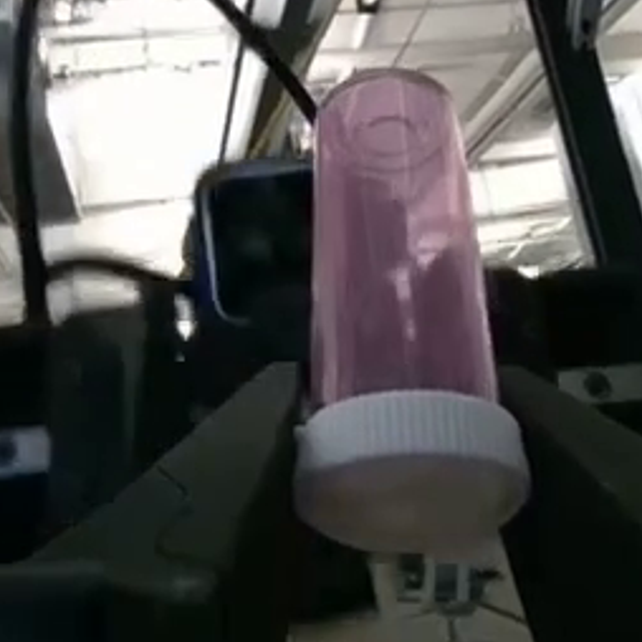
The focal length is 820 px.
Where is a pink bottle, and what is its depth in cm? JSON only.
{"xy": [413, 468], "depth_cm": 8.2}
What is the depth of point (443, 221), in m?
0.102
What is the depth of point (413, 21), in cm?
334.8
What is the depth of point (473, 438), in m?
0.083
